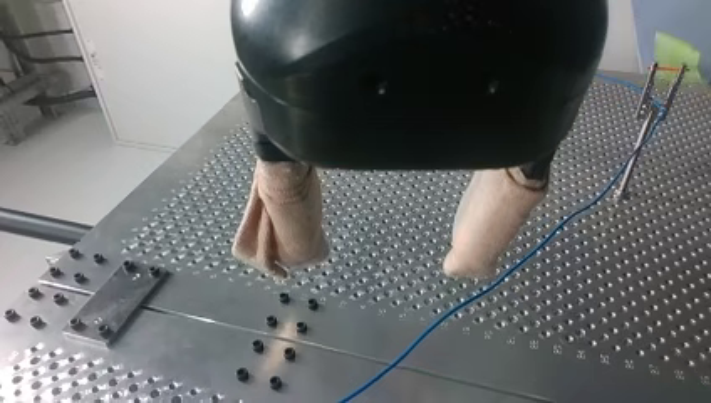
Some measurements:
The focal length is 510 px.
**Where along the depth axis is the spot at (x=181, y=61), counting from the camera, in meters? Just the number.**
1.797

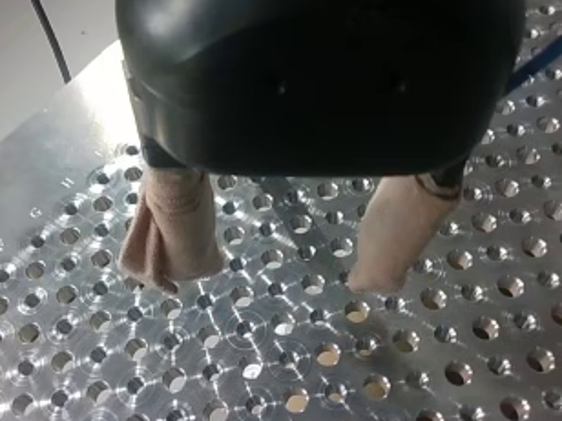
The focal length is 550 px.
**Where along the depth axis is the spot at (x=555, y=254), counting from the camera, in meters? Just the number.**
0.215

